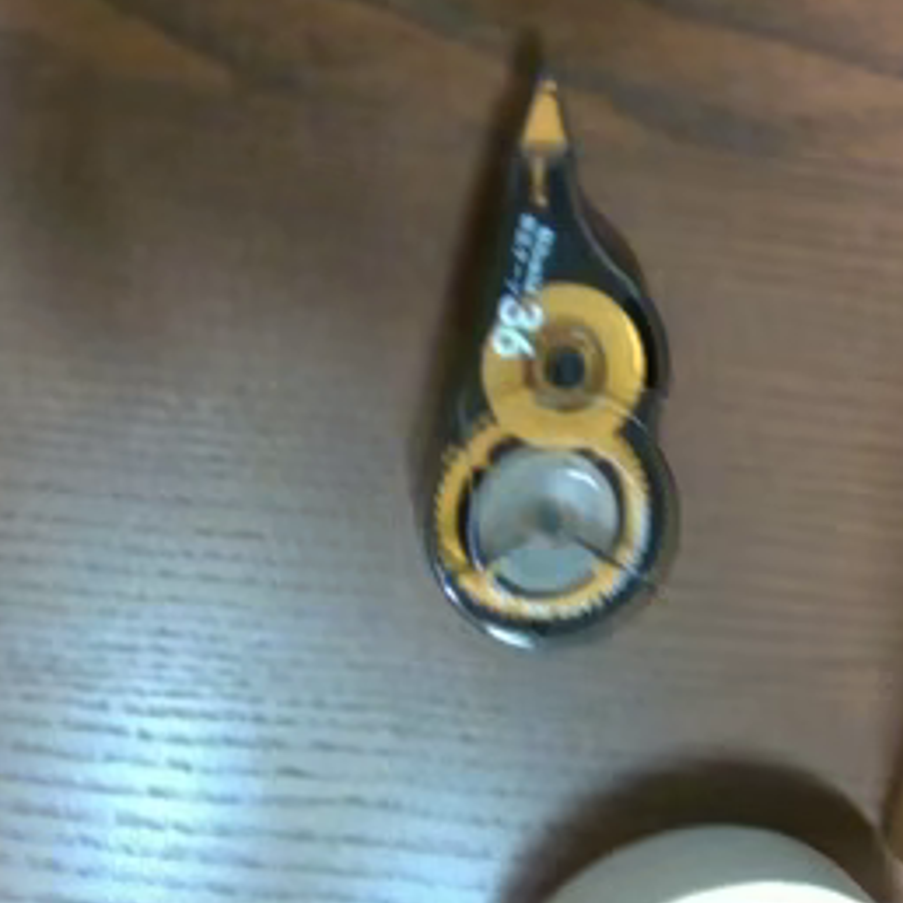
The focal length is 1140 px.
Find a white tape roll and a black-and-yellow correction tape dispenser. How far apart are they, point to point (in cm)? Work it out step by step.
White tape roll: pixel (719, 873), depth ≈ 21.9 cm
Black-and-yellow correction tape dispenser: pixel (554, 498), depth ≈ 20.5 cm
Difference in the image plane ≈ 7.9 cm
Depth difference = 21.9 - 20.5 = 1.4 cm
Straight-line distance = √(difference in the image plane² + depth difference²) = √(7.9² + 1.4²) = 8.0 cm
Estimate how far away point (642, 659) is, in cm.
22.7
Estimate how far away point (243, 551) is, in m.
0.214
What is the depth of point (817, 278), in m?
0.213
